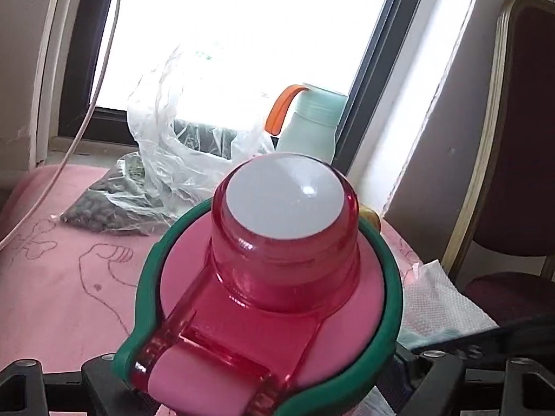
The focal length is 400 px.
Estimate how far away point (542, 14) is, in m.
0.458
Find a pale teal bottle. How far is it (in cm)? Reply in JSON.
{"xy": [310, 133], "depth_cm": 41.6}
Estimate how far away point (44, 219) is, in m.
0.336
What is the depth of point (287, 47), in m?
0.564
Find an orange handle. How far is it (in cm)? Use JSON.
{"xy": [279, 109], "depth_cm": 39.4}
